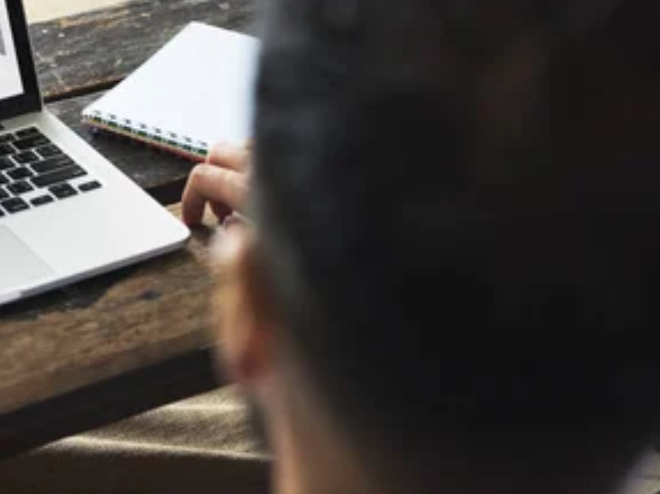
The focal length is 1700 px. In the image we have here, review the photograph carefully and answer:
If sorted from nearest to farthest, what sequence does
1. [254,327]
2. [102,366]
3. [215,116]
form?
[254,327]
[102,366]
[215,116]

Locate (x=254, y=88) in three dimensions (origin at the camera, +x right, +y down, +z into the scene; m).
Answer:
(-0.03, -0.06, 0.64)

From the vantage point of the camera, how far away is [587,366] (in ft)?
1.95

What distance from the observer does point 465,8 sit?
0.56 metres

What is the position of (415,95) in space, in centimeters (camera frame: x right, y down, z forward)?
(3, -5, 56)

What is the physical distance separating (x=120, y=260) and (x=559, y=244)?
70cm

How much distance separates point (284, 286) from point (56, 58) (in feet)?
3.06

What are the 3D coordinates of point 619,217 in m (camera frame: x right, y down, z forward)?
(0.09, -0.01, 0.56)

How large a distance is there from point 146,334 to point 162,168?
217 millimetres

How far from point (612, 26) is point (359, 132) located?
0.29ft

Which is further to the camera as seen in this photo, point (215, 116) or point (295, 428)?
point (215, 116)

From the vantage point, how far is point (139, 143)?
4.55ft

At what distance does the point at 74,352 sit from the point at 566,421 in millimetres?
594

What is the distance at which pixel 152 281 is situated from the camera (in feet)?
4.04

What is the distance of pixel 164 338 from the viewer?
3.86 feet

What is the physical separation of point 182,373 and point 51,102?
0.35 m

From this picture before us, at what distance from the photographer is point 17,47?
1.36m

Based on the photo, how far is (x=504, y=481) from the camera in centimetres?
64

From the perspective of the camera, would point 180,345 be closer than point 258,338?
No

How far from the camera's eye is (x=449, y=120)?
557mm

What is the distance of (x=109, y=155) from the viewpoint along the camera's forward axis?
137cm

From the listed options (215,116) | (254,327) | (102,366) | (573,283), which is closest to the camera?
(573,283)

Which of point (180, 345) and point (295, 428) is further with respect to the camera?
point (180, 345)
